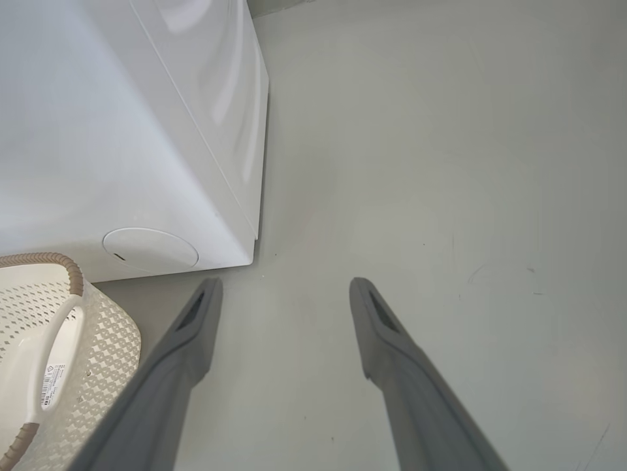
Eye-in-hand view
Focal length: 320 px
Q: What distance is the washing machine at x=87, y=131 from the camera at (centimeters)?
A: 20.7cm
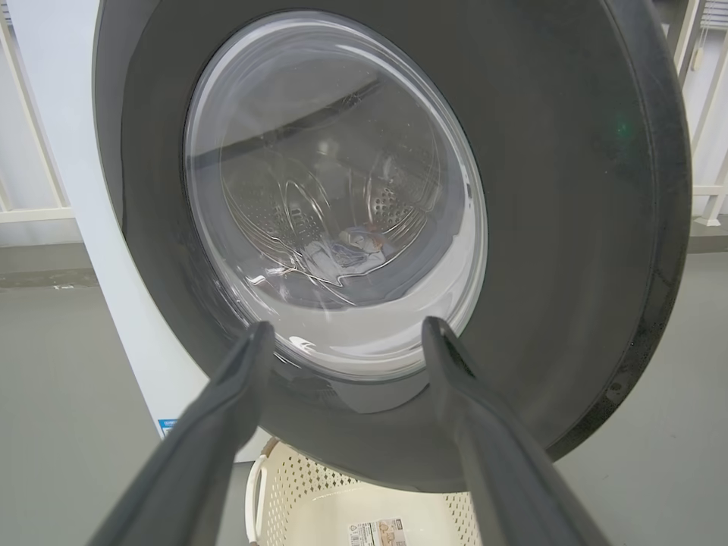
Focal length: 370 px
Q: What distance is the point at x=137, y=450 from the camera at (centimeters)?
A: 63.4cm
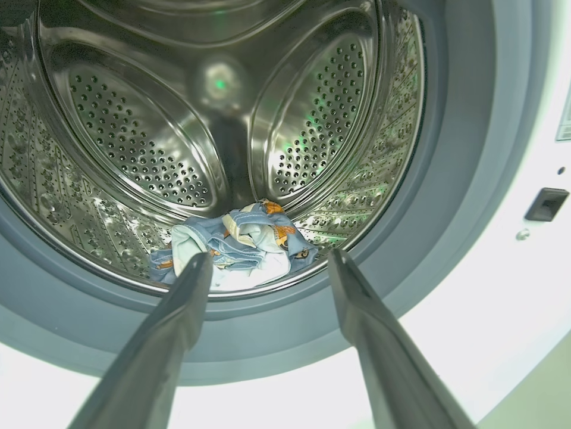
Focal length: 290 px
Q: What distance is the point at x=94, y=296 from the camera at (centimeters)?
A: 20.8cm
